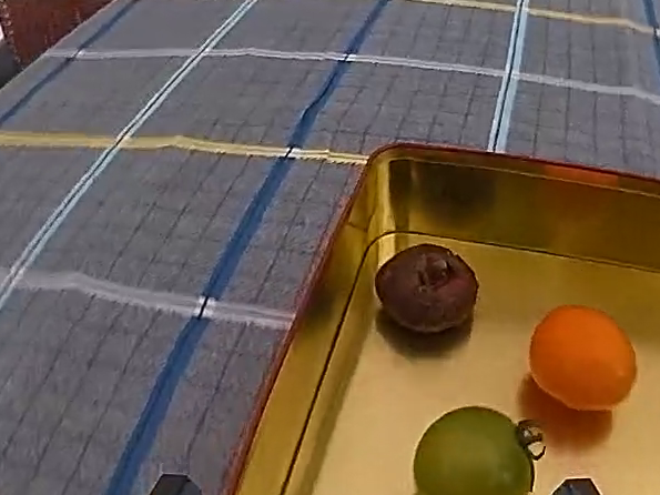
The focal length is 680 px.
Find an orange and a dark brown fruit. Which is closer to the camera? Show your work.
Orange: at (581, 356), depth ≈ 21.8 cm
Dark brown fruit: at (427, 286), depth ≈ 24.9 cm
Depths: 21.8 < 24.9
Closer to the camera: orange
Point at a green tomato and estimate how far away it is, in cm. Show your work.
Position in the image: (477, 457)
Endpoints: (415, 454), (533, 480)
Size in the image = √((533 − 415)² + (480 − 454)²) = 121 px
True size ≈ 3.6 cm
Depth = focal length × true size ÷ size in the image = 680 × 3.6 ÷ 121 = 20.2 cm
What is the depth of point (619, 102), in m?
0.376
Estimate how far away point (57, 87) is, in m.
0.411
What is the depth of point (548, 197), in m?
0.263
